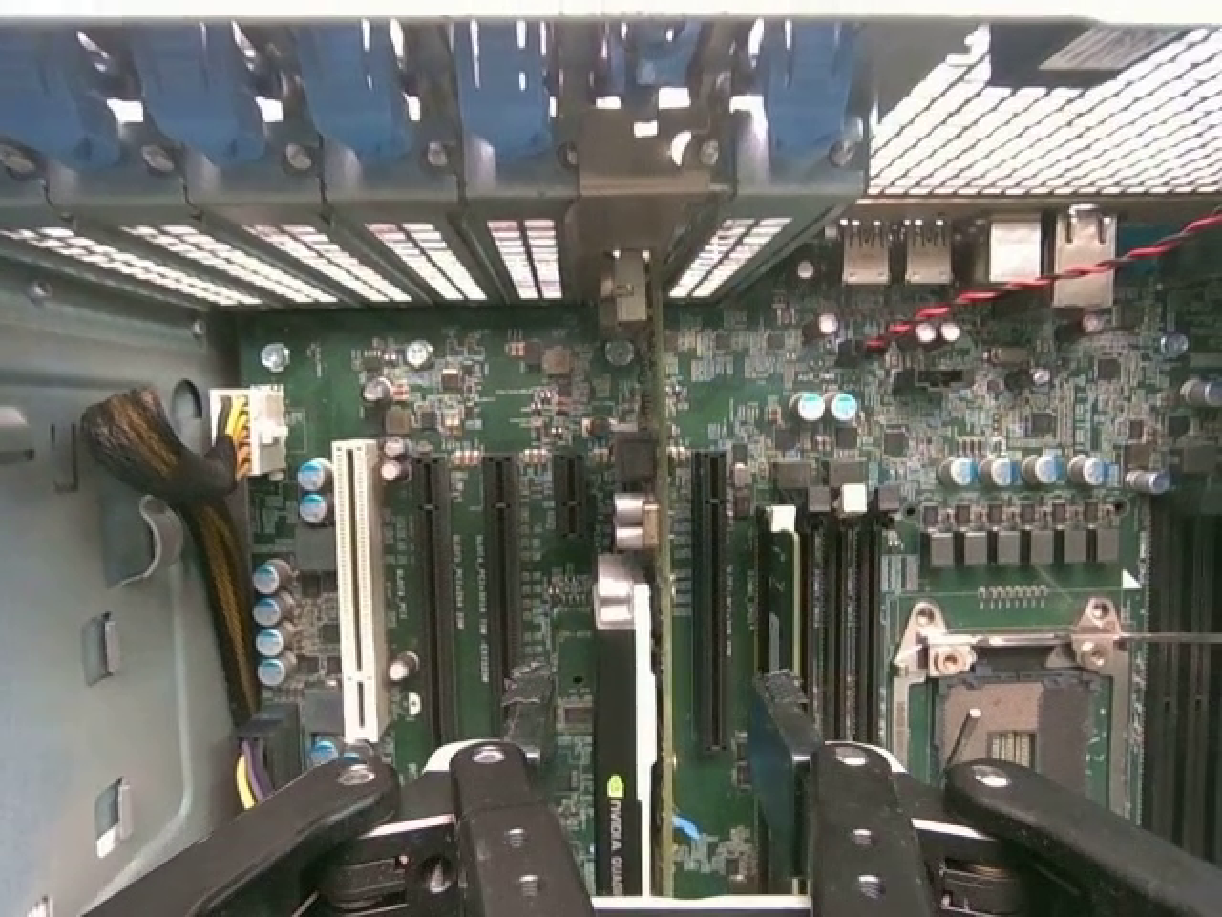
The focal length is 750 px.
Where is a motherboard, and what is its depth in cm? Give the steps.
Pixel: (905, 524)
Opposite edges: (260, 639), (1149, 506)
Span in the image = sqrt((1149 - 260)^2 + (639 - 506)^2) = 899 px
Real span ≈ 27.2 cm
Depth = focal length * real span / span in the image = 750 * 27.2 / 899 = 22.7 cm
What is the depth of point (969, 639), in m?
0.229
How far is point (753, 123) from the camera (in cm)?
11.1
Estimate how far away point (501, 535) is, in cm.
22.2
